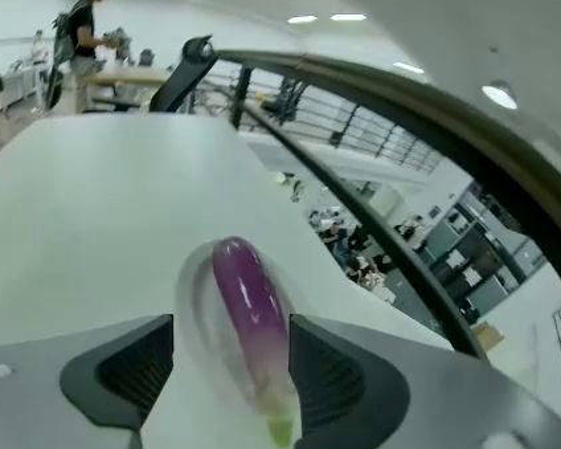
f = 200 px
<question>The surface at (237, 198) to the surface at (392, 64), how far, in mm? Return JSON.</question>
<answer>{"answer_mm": 5666}</answer>
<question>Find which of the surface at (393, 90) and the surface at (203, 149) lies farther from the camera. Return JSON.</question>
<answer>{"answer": "surface at (203, 149)"}</answer>
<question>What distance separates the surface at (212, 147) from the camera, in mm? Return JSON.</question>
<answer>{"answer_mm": 425}</answer>
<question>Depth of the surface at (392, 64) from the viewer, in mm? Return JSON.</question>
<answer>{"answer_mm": 3742}</answer>
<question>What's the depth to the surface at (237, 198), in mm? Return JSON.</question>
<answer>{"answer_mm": 323}</answer>
